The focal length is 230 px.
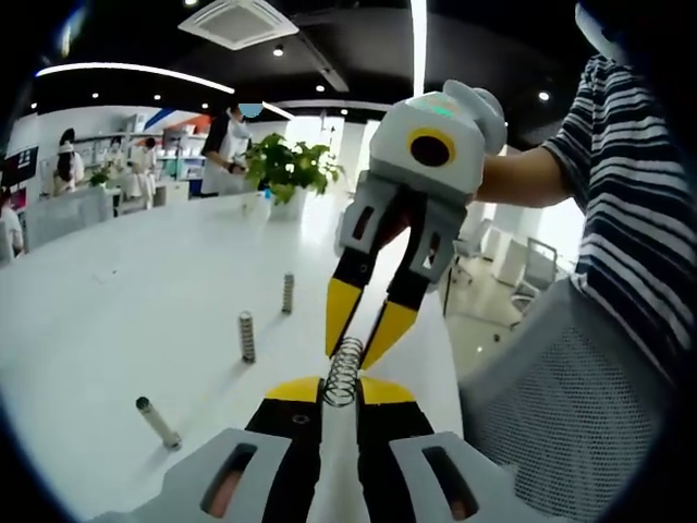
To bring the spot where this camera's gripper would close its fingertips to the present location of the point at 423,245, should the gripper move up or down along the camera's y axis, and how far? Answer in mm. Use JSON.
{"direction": "up", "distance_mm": 75}

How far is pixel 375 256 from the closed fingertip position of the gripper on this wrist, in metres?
0.078

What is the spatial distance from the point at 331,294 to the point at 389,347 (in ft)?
0.157

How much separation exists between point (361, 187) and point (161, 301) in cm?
31.2

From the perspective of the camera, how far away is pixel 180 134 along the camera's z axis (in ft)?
8.449

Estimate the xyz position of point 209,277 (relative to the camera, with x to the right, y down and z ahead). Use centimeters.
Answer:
(-23.4, 1.2, 34.6)

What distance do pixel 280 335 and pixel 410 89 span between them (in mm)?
4819

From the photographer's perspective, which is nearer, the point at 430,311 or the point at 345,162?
the point at 430,311

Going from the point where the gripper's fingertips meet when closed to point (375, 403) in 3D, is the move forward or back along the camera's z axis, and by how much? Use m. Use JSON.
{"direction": "back", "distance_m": 0.038}

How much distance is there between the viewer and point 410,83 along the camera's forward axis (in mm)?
3046

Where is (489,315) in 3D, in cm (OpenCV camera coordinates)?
(158.6, 50.0, 217.2)

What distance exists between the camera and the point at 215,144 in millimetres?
1224

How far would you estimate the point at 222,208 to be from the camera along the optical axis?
89.7cm

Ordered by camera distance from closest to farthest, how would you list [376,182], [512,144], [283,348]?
1. [376,182]
2. [283,348]
3. [512,144]

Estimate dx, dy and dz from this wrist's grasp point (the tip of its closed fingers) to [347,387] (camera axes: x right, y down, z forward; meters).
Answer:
(-0.003, 0.000, -0.010)

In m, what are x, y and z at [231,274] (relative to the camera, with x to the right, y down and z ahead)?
(-0.202, 0.007, 0.371)

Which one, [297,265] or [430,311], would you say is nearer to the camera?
[430,311]

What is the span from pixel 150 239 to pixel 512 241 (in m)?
3.985

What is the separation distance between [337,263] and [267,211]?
0.591 m

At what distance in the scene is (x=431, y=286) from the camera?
5.61 inches

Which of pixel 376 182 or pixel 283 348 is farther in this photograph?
pixel 283 348

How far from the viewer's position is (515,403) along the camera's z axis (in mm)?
150

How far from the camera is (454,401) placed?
193 mm

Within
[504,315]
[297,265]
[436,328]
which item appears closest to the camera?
[436,328]

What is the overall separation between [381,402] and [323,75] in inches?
194.71

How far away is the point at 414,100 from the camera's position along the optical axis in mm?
99

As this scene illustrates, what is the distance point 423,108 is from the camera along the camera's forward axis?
96 mm
